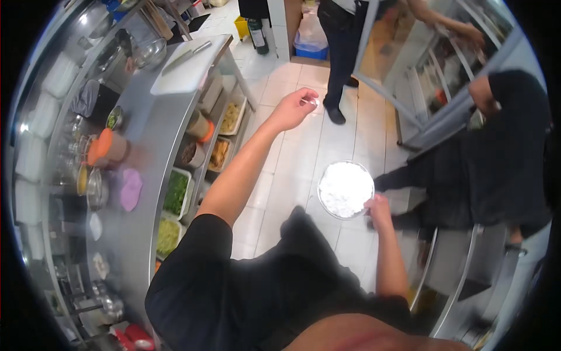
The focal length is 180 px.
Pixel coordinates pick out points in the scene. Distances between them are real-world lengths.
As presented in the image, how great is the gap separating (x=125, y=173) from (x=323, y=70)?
1825 millimetres

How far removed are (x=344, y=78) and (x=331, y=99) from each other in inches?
10.56

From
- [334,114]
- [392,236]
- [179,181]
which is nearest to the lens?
[392,236]

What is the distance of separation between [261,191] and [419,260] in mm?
1411

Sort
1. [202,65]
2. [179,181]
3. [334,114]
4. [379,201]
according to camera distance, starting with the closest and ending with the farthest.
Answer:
[379,201], [202,65], [179,181], [334,114]

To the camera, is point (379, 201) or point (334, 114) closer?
point (379, 201)

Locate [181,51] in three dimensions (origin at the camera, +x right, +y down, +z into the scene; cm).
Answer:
(-56.2, -64.7, 70.8)

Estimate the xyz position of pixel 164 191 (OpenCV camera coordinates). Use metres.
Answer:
(-0.479, 0.089, 0.605)

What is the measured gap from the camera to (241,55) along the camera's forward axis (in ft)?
5.74

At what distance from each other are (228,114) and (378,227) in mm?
1302

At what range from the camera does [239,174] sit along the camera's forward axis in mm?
352

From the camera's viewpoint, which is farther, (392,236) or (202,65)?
(202,65)

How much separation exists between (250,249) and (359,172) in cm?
107.9

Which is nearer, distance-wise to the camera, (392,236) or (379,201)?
(392,236)

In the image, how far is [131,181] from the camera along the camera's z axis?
1.812 feet

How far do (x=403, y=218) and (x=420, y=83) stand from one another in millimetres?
1072

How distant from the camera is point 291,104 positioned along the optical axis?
0.37 meters

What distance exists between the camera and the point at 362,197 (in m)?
0.48

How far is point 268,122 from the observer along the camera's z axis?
370 mm

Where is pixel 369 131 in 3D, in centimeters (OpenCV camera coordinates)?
(77.5, -34.0, 145.3)

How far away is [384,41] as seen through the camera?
152.9 centimetres

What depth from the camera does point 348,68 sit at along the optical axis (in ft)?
3.31

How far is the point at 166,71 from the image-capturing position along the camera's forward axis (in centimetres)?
68.4
